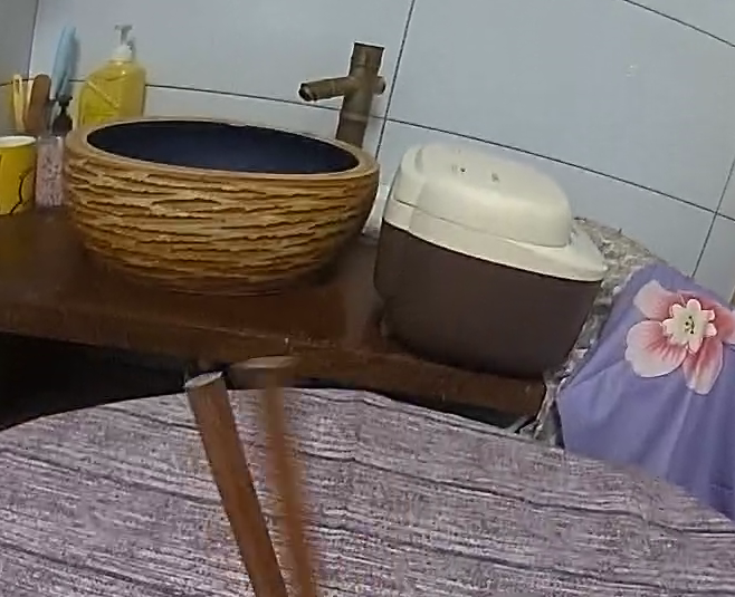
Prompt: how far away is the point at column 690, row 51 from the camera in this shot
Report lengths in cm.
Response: about 100.1 cm

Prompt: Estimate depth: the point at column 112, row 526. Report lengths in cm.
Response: about 38.2 cm

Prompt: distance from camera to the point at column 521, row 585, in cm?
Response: about 40.0 cm

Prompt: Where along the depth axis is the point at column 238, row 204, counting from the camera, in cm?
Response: about 66.6 cm

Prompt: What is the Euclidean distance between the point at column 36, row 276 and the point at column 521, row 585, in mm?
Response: about 611 mm

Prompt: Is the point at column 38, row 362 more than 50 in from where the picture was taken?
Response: nope

